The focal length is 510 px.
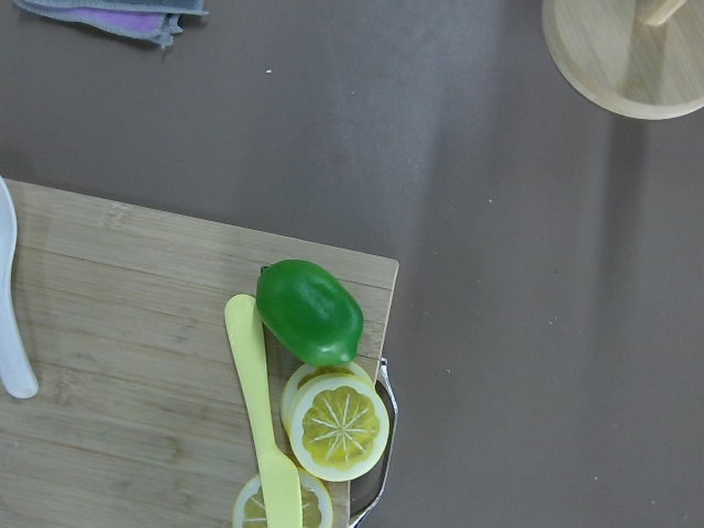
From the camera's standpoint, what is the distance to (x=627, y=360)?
33.7cm

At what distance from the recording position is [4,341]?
0.298 meters

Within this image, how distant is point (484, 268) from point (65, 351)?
0.897 ft

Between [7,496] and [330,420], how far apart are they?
199 mm

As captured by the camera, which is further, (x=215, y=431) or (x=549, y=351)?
(x=549, y=351)

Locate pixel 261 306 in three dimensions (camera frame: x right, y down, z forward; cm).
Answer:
(-5.2, 2.5, 28.7)

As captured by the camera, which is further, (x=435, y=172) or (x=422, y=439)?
(x=435, y=172)

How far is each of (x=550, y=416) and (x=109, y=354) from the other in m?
0.283

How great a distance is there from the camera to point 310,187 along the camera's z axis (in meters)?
0.350

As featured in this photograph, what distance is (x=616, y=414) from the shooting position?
0.331 m

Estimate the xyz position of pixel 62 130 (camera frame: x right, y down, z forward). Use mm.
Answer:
(-202, -92, 353)

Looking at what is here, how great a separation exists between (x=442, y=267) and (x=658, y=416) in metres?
0.170

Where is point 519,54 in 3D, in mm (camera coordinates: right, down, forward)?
(121, -151, 369)

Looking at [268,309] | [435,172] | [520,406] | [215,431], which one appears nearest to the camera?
[268,309]

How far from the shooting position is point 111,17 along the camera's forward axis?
0.358 m

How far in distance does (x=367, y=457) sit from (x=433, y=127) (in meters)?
0.223

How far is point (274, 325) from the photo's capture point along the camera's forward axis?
283 mm

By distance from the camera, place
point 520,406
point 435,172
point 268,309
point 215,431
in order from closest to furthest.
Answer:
point 268,309, point 215,431, point 520,406, point 435,172

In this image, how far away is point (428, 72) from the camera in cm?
36.6

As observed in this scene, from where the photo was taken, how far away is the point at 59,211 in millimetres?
328

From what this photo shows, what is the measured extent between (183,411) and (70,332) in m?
0.086

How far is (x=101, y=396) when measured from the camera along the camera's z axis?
0.311 m

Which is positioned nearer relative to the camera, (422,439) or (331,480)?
(331,480)
